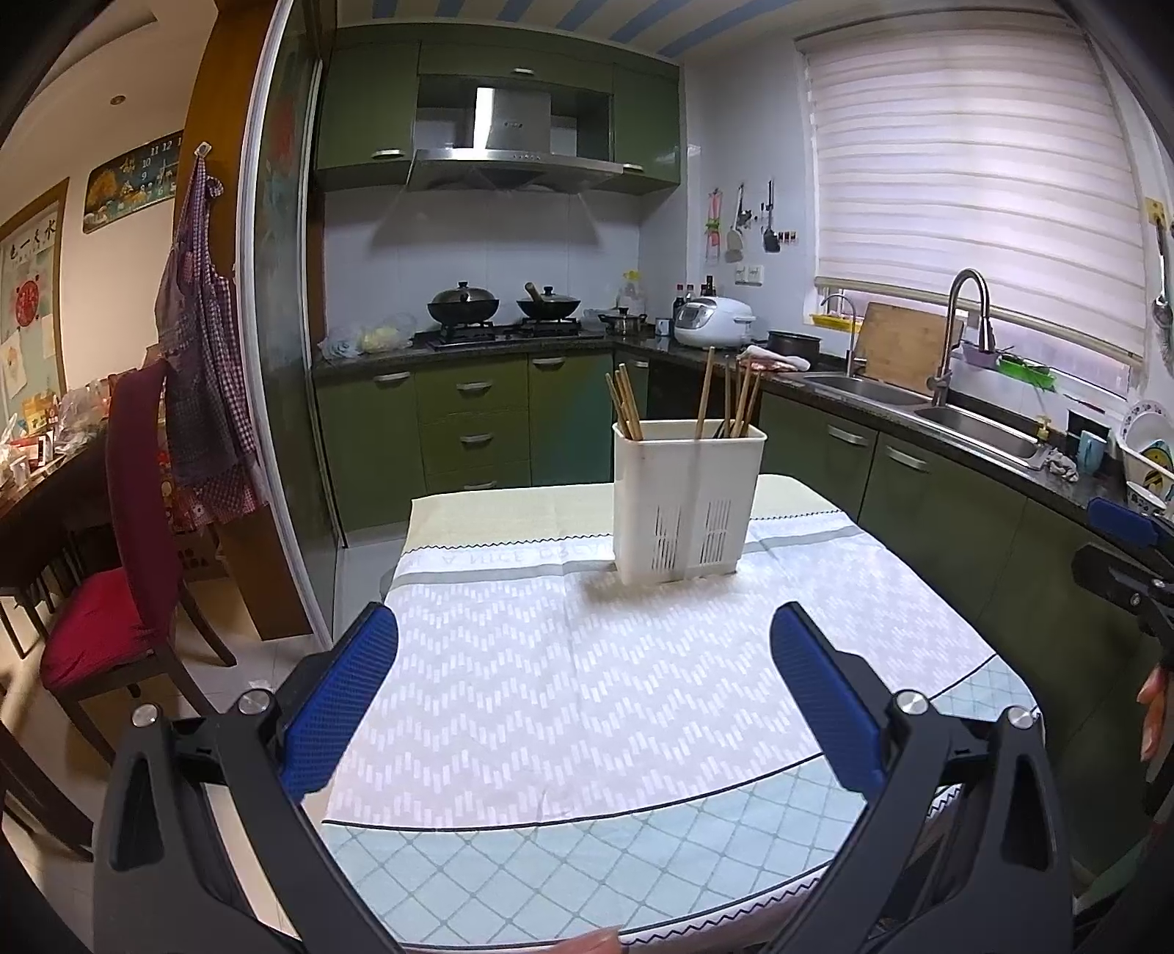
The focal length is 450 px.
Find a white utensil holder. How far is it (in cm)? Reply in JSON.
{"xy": [682, 492], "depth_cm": 41.9}
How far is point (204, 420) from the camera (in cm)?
85.4
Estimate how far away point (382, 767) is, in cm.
25.0
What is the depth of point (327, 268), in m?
1.764
